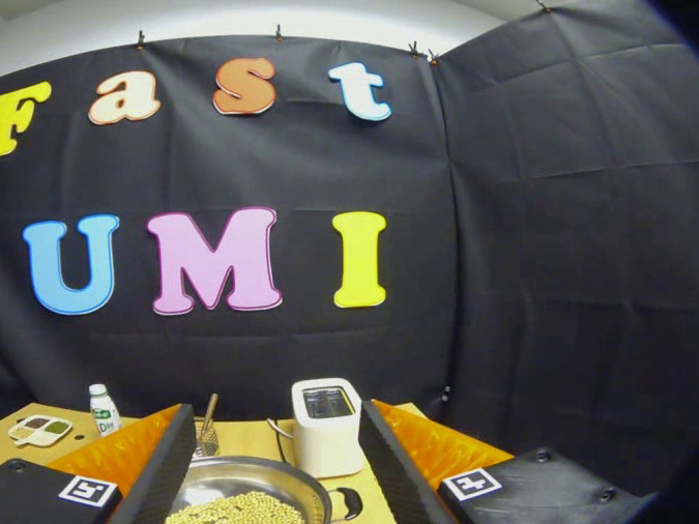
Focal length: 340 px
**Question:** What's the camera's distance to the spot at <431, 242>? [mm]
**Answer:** 1094

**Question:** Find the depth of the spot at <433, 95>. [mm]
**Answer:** 1160

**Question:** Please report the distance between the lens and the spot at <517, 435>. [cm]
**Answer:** 85.0

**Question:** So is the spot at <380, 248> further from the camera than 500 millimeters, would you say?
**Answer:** yes

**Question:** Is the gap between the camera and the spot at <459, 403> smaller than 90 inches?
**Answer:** yes

